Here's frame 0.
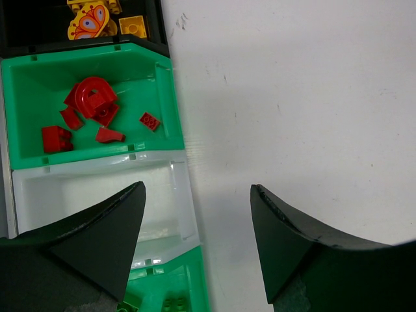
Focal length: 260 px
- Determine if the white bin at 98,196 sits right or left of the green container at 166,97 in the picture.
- left
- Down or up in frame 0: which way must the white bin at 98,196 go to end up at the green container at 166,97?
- up
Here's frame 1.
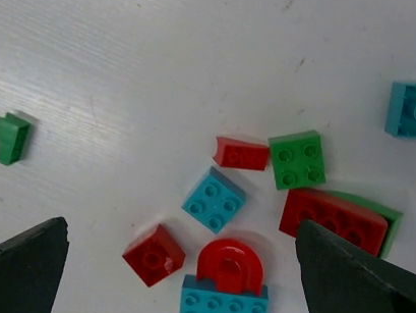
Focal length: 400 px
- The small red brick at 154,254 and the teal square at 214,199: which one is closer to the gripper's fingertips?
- the teal square
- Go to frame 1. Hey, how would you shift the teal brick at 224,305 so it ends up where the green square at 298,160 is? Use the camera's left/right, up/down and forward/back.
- right 1.7 inches; up 4.1 inches; back 1.5 inches
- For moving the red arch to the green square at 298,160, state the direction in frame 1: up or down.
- up
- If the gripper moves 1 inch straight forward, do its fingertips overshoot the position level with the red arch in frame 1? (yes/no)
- no
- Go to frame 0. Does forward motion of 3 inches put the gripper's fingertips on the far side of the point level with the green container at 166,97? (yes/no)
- no
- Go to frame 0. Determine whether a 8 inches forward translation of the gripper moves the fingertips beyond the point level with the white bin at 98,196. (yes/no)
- yes
